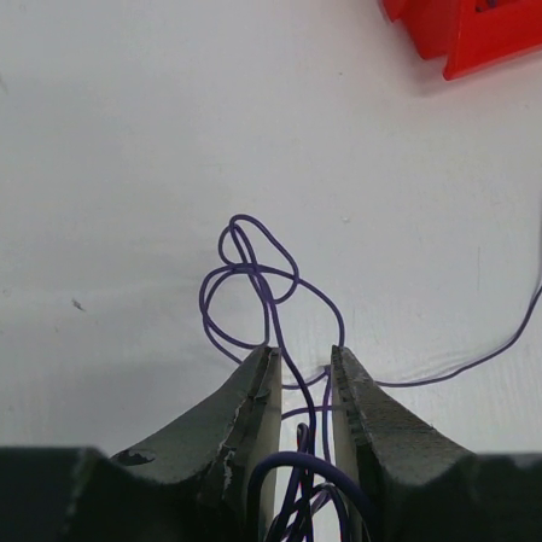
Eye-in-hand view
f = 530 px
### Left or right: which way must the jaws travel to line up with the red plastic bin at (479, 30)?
Right.

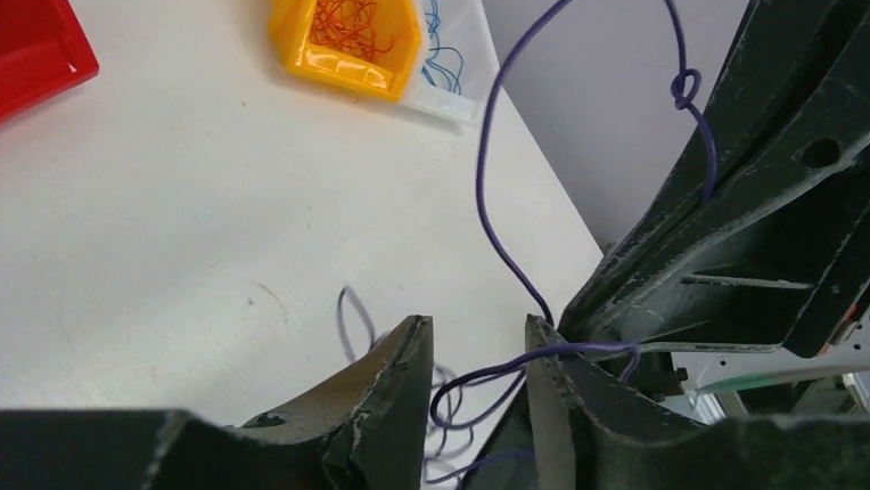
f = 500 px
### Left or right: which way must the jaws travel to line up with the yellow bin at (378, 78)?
Left.

